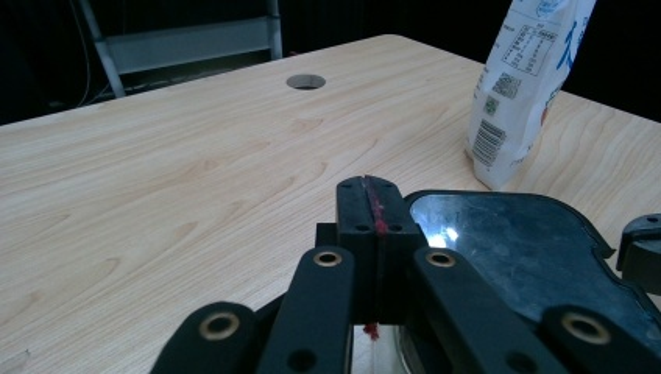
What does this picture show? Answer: A black robot gripper is held over a light wood table, with a dark, shiny object and a white printed package nearby.
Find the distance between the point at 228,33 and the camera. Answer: Approx. 1519 mm.
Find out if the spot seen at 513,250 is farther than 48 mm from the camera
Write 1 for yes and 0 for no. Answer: 1
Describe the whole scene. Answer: A black gripper with brass-coloured rings at its joints reaches over a pale wood-grain table. To the right are a dark, glossy object with rounded corners and a white package with a barcode and printed text. Behind the table it is mostly dark, with part of a grey metal frame at the upper left.
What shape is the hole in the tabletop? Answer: Round
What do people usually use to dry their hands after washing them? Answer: A towel
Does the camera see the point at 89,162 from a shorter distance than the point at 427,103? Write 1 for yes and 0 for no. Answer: 1
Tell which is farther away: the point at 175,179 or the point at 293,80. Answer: The point at 293,80.
